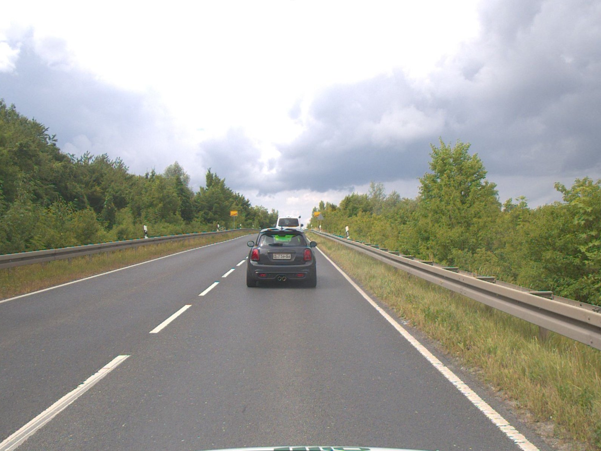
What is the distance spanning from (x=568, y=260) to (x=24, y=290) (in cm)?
1090

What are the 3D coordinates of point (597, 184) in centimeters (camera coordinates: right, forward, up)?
(506, 1044, 67)

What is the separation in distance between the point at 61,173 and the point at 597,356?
60227 millimetres

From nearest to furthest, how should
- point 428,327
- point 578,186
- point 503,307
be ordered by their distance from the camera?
point 503,307 → point 428,327 → point 578,186

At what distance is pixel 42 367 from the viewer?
634cm

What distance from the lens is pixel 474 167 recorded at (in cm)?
2152

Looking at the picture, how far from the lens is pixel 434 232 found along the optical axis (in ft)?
59.3

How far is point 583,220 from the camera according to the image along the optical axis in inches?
378

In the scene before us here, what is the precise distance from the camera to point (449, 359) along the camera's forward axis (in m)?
7.10

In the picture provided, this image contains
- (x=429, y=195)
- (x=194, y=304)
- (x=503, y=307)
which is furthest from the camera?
(x=429, y=195)

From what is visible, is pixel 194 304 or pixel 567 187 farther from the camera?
pixel 194 304

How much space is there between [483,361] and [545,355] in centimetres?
70

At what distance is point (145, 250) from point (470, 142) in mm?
14872

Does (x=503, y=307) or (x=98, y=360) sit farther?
(x=503, y=307)

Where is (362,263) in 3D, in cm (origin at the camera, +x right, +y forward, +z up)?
(209, 2047, -123)

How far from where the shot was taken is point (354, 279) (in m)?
17.0

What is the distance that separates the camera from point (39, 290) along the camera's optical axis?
13.7 m

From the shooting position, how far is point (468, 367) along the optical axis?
22.0ft

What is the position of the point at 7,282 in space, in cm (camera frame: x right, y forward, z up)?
(-653, 1343, -122)

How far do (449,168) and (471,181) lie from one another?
2.68 m

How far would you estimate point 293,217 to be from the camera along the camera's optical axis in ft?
146

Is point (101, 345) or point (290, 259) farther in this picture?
point (290, 259)

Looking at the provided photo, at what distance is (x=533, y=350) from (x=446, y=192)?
12292 millimetres
